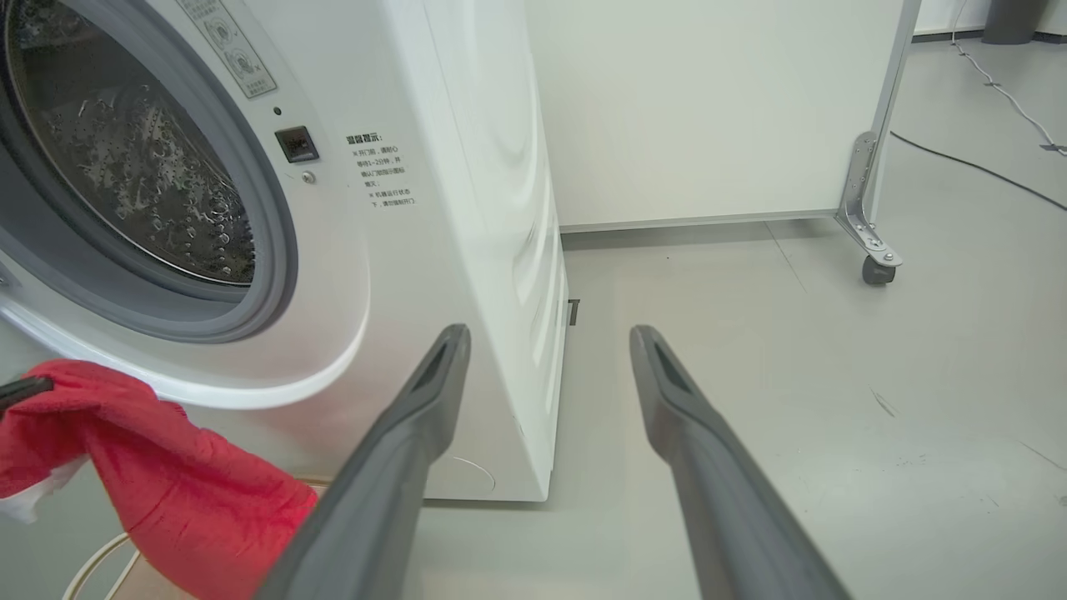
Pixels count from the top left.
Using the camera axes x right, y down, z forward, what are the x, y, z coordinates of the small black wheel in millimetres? 632, -95, 717
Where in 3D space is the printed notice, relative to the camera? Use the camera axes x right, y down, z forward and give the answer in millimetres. -89, -102, 242
